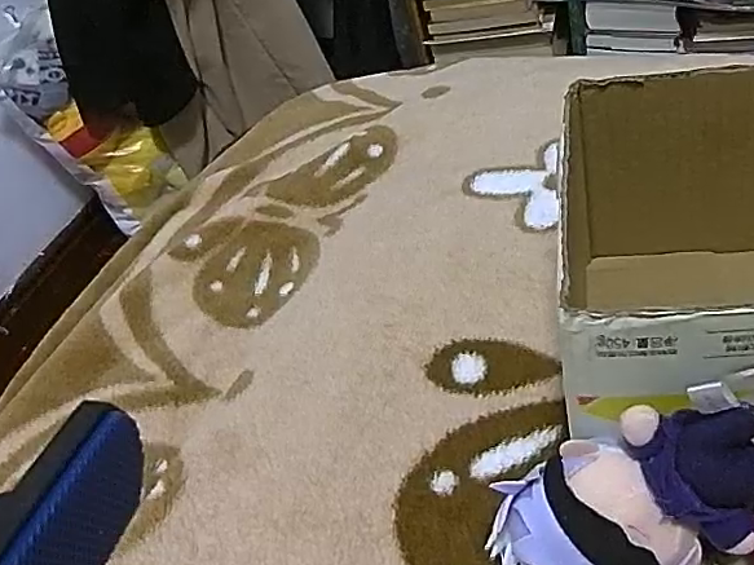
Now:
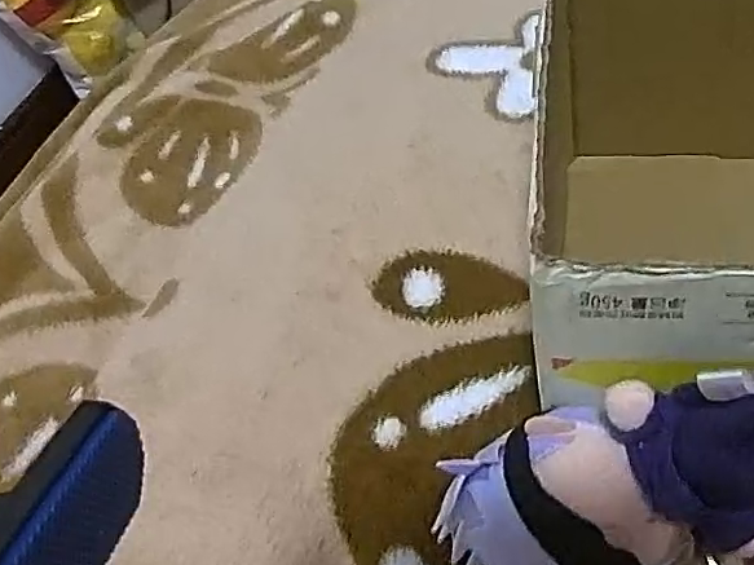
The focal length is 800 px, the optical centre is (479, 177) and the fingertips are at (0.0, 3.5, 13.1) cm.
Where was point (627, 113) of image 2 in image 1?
[635, 217]
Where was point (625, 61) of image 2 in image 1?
[631, 174]
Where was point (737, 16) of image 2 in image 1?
[719, 132]
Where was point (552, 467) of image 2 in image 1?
[582, 480]
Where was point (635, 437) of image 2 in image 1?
[646, 452]
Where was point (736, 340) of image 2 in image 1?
[720, 372]
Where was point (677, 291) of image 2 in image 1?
[669, 331]
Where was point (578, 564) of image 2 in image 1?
[608, 563]
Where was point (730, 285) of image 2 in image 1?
[708, 323]
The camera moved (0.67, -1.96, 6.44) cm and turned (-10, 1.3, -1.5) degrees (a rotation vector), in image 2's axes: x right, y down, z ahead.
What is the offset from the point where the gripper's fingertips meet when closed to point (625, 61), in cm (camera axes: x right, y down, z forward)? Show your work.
In image 1: (631, 174)
Lens distortion: too large to triangulate
Depth ≈ 31.1 cm
Right of the camera ≈ 5.8 cm
Down from the camera ≈ -4.6 cm
Offset = (right, down, depth) − fingertips = (5.8, -4.6, 31.1) − (0.0, 3.5, 13.1) = (5.8, -8.1, 18.0) cm
Between the fingers? no
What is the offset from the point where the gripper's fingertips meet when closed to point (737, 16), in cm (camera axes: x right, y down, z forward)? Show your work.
In image 1: (719, 132)
Lens distortion: too large to triangulate
Depth ≈ 29.0 cm
Right of the camera ≈ 9.9 cm
Down from the camera ≈ -6.2 cm
Offset = (right, down, depth) − fingertips = (9.9, -6.2, 29.0) − (0.0, 3.5, 13.1) = (9.9, -9.7, 15.9) cm
Between the fingers? no
